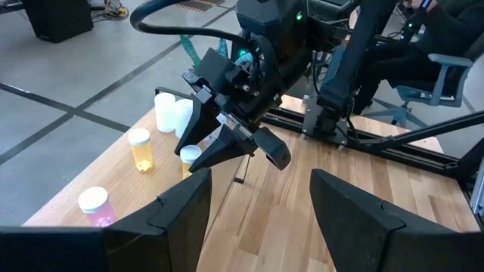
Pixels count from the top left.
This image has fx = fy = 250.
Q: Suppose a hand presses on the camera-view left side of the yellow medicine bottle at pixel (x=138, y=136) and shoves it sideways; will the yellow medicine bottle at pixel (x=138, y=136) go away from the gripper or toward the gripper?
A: Toward the gripper
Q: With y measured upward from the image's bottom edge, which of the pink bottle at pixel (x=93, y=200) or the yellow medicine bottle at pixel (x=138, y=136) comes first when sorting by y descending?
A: The yellow medicine bottle
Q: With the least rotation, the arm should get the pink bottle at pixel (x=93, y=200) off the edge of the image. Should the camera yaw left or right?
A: Right
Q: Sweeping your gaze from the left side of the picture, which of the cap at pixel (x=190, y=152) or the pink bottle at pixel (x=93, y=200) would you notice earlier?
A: The pink bottle
